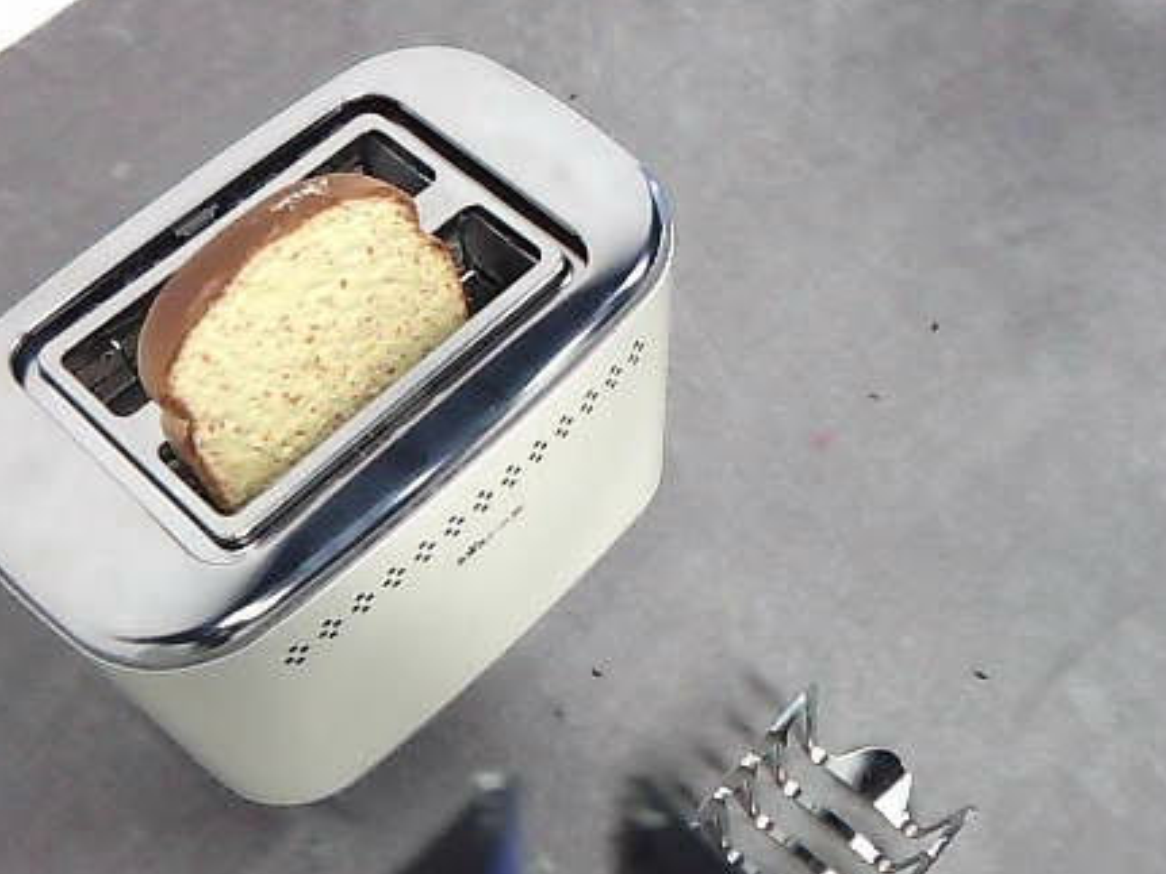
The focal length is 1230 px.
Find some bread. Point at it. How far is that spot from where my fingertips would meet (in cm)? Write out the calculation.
Where the fingertips would meet: pixel (568, 820), depth ≈ 13.3 cm
Bread: pixel (323, 293), depth ≈ 37.7 cm
Ahead = object depth - fingertip depth = 37.7 - 13.3 = 24.4 cm
Right of the fingertips ≈ -7.5 cm
Down from the fingertips ≈ -11.2 cm
Distance = √(ahead² + right² + down²) = √(24.4² + (-7.5)² + (-11.2)²) = 27.9 cm
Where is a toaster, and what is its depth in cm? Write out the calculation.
Pixel: (293, 631)
Edge pixels: (69, 643), (629, 158)
Apparent span = √((629 - 69)² + (643 - 158)²) = 741 px
Physical span ≈ 24.8 cm
Distance = focal length · physical span / apparent span = 1230 · 24.8 / 741 = 41.2 cm
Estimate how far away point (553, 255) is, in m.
0.417
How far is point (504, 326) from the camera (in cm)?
40.6
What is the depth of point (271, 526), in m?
0.376
